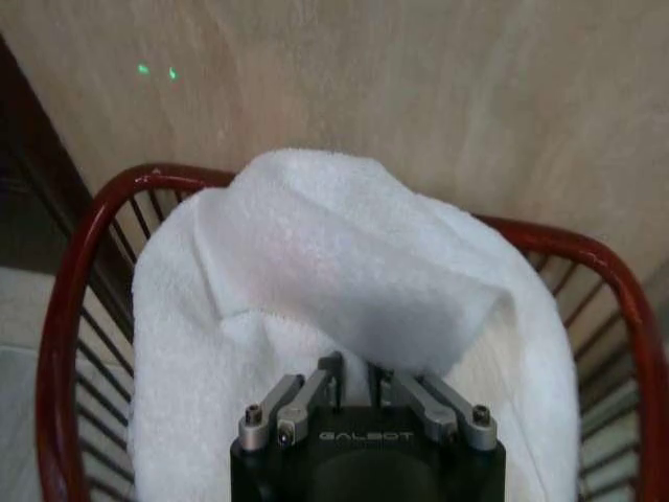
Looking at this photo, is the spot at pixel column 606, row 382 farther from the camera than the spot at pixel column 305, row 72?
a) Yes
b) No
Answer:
a
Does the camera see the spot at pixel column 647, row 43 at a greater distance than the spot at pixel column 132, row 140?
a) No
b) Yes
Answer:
a
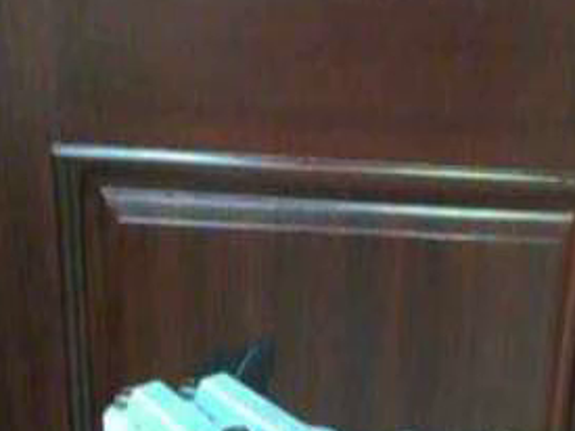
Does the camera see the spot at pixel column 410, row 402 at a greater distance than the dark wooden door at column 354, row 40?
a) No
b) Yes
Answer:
b
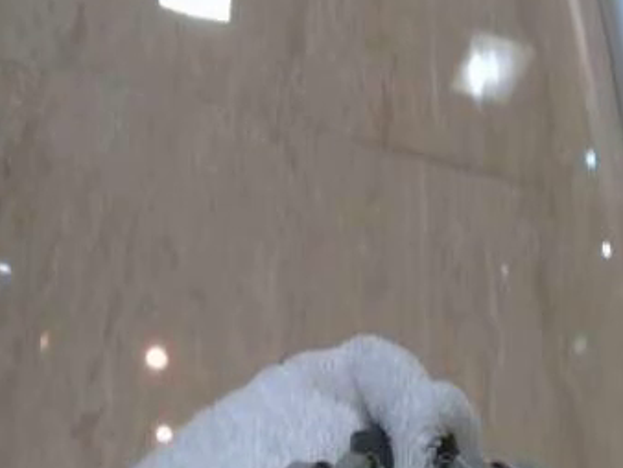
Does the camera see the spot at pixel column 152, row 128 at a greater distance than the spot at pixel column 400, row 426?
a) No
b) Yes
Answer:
b
